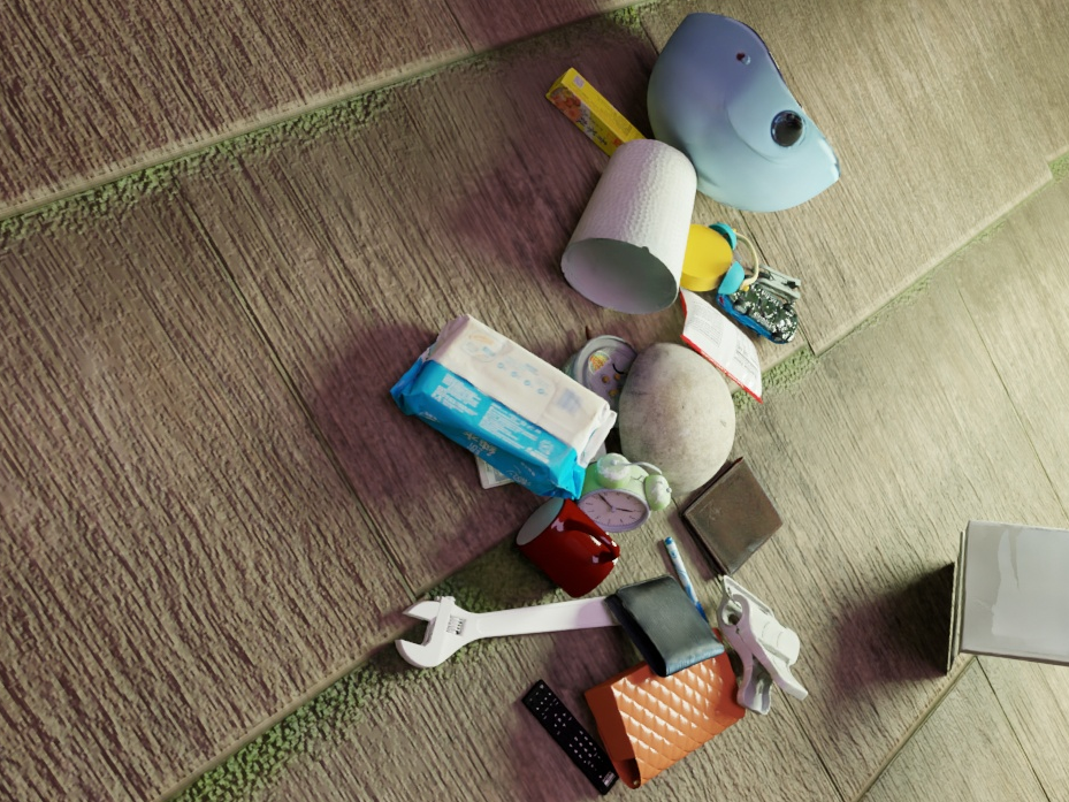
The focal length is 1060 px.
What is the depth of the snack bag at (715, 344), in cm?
126.1
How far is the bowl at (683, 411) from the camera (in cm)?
118.0
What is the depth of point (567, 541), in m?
1.044
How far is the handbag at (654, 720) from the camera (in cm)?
113.3
